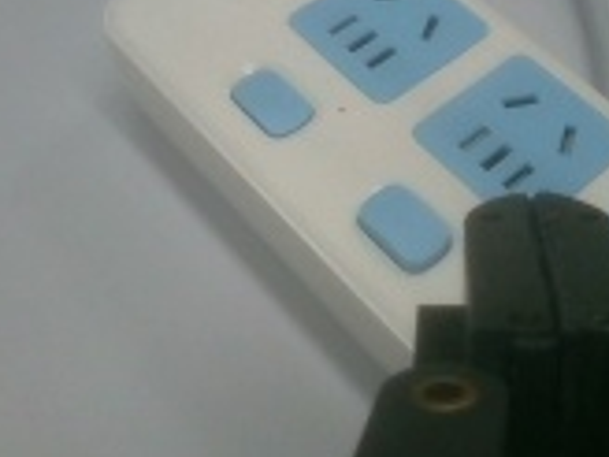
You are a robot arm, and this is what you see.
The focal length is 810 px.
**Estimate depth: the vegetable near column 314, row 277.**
I can't find the vegetable in this picture.

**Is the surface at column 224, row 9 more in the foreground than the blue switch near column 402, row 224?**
no

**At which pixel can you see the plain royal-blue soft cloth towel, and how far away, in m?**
No plain royal-blue soft cloth towel in view, so I can't say.

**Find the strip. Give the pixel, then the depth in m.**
column 287, row 1, 0.189 m

